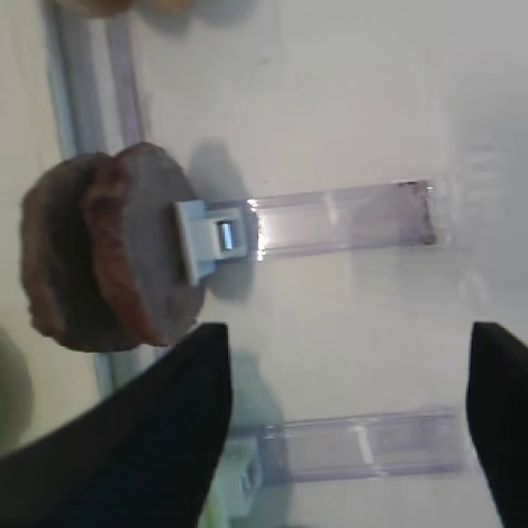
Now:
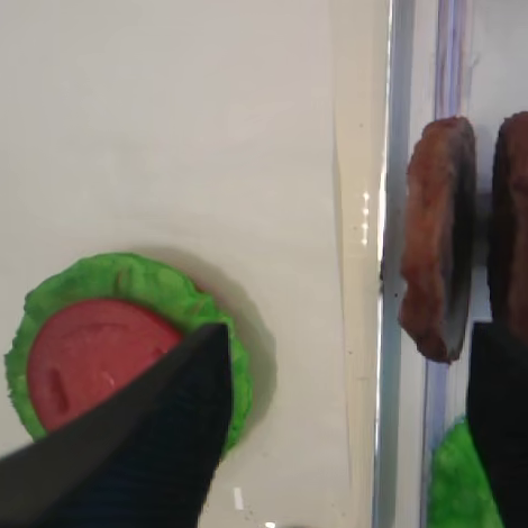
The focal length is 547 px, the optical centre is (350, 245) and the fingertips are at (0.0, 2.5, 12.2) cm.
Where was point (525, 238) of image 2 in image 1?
[94, 246]
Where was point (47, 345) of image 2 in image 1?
out of view
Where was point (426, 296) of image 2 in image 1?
[39, 301]
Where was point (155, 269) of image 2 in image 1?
out of view
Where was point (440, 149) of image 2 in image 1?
[43, 185]
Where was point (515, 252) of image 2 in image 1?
[93, 257]
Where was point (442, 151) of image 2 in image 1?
[44, 185]
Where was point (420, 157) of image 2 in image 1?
[30, 193]
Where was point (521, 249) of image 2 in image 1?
[96, 255]
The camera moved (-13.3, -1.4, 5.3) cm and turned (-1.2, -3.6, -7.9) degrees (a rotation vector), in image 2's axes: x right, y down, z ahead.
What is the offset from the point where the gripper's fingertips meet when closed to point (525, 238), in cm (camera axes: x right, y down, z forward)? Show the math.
In image 1: (94, 246)
Lens distortion: small
With the camera's turn undone = (94, 246) rotated by (1.2, 3.6, 7.9) degrees = (137, 203)
Disparity in x = 137 − 525 = -388 px
Pixels from centre = 137 − 350 = -213 px
Depth = (focal length × move right − pixels from centre × move ahead) / disparity = (547 × (-13.3) − (-213) × 5.3) / (-388) = (-7275.1 − (-1128.9)) / (-388) = -6146.2 / (-388) = 15.8 cm
Right of the camera = (x − centre x) × depth / focal length = (525 − 350) × 15.8 / 547 = 5.1 cm
Down from the camera = (y − centre y) × depth / focal length = (238 − 245) × 15.8 / 547 = -0.2 cm
From the fingertips = (right, down, depth) − fingertips = (5.1, -0.2, 15.8) − (0.0, 2.5, 12.2) = (5.1, -2.7, 3.6) cm
Between the fingers? no
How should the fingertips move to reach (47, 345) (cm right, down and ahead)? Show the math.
In image 1: out of view, so can't triangulate
Depth by eye ≈ 25.4 cm
Right of the camera ≈ -13.9 cm
Down from the camera ≈ 4.6 cm
From the fingertips = (right, down, depth) − fingertips = (-13.9, 4.6, 25.4) − (0.0, 2.5, 12.2) = (-13.9, 2.1, 13.2) cm
Between the fingers? no
